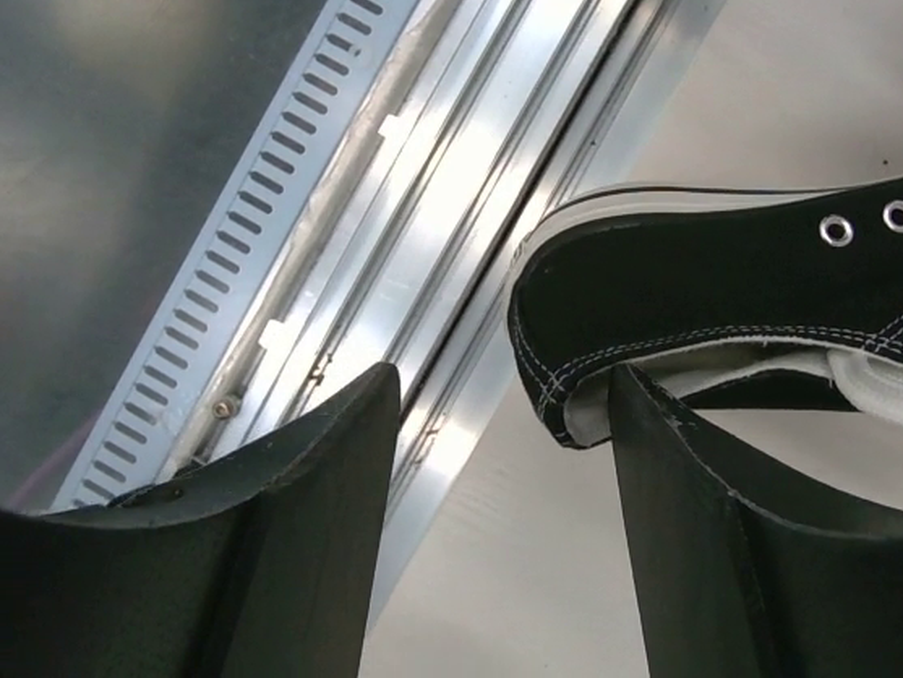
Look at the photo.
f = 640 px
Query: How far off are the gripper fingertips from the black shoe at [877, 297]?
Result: 3.5 inches
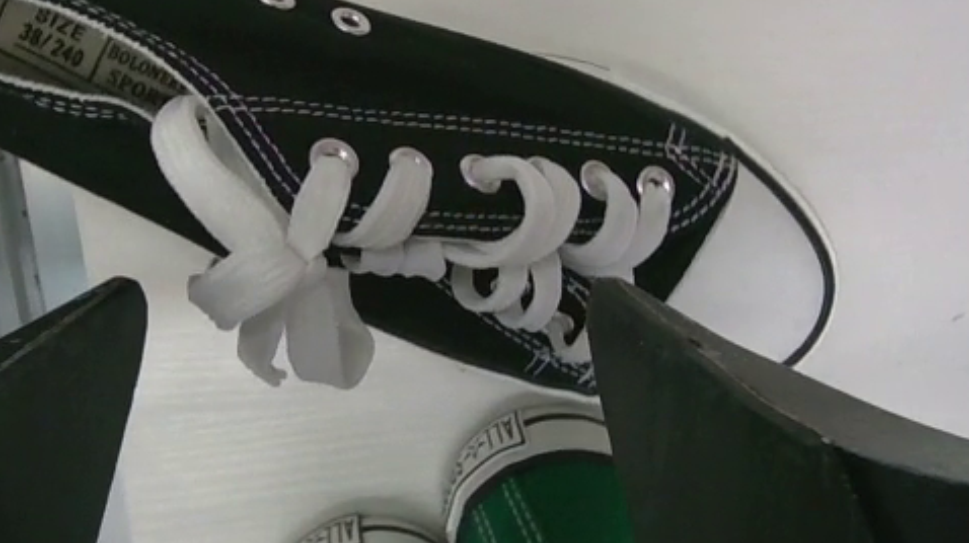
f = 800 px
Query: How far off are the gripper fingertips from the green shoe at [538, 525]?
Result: 4.0 inches
